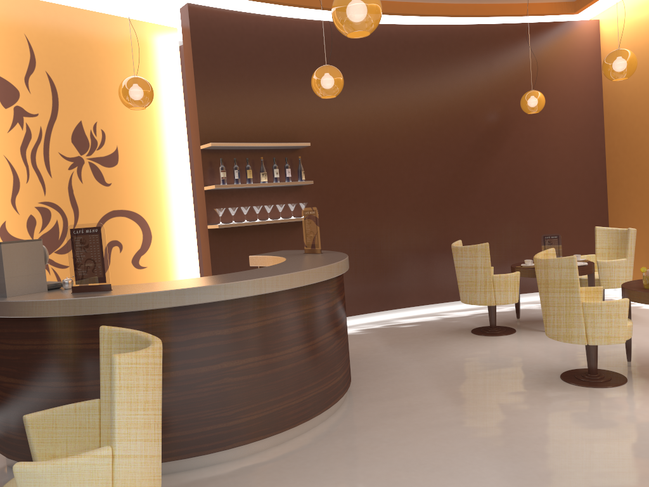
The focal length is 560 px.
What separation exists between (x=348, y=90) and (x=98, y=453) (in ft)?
19.1

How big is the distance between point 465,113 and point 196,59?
142 inches

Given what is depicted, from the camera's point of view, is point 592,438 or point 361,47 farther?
point 361,47

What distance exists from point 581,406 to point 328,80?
3279mm

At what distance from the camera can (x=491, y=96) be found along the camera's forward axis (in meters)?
7.62

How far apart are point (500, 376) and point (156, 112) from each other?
472 cm

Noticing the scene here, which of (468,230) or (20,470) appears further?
(468,230)

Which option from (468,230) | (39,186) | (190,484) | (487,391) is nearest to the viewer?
(190,484)

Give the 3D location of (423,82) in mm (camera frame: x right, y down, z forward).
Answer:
(1299, -2118, 7410)

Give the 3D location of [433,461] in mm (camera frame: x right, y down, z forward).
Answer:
(628, 1251, 3231)

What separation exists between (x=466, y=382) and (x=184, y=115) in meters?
4.53

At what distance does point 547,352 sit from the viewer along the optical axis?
5250mm

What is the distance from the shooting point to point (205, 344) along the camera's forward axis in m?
3.33

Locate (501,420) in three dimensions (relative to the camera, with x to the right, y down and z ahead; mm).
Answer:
(1181, 1177, 3748)

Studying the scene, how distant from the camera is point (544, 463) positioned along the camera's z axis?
10.2ft

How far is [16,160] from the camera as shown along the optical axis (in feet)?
18.0

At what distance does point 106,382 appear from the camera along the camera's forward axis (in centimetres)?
265

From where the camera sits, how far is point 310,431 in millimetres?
3808

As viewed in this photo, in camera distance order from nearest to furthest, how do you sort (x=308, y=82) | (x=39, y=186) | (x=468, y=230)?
(x=39, y=186) < (x=308, y=82) < (x=468, y=230)

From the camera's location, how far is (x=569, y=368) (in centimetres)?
472

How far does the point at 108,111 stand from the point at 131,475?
490cm

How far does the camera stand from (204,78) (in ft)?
20.1

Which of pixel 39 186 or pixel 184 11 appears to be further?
pixel 184 11
